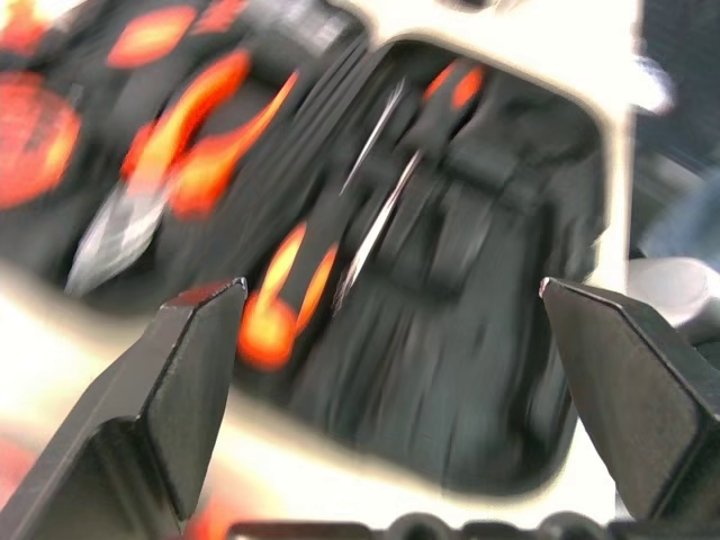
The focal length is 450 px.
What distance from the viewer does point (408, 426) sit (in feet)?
0.504

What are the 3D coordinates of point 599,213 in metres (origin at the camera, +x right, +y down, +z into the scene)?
(0.117, -0.029, 0.216)

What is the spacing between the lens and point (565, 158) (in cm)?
24.4

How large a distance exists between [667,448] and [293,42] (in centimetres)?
25.7

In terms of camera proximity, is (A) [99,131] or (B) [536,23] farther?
(B) [536,23]

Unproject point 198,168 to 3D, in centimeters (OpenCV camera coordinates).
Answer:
(-6.8, -4.4, 18.5)

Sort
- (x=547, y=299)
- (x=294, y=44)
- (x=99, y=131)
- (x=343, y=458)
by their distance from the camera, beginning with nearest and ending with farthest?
(x=547, y=299) → (x=343, y=458) → (x=99, y=131) → (x=294, y=44)

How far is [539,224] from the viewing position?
22.2 centimetres

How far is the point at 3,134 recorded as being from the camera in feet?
0.572

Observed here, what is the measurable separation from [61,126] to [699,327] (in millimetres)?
470

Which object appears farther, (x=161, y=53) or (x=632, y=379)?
(x=161, y=53)

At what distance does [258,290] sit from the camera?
0.536ft

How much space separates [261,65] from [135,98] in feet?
0.224

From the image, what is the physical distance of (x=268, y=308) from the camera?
0.519 ft

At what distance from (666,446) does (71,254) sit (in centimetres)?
17.8

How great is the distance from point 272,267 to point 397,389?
0.065 metres

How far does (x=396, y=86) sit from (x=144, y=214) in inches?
6.32

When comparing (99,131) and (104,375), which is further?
(99,131)

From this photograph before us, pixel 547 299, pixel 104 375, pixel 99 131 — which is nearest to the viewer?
pixel 104 375

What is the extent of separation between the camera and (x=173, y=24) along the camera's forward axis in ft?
0.766

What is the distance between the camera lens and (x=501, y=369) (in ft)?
0.596

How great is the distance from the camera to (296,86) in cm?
22.8

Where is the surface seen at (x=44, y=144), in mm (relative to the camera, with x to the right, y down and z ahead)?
(-127, -52, 176)
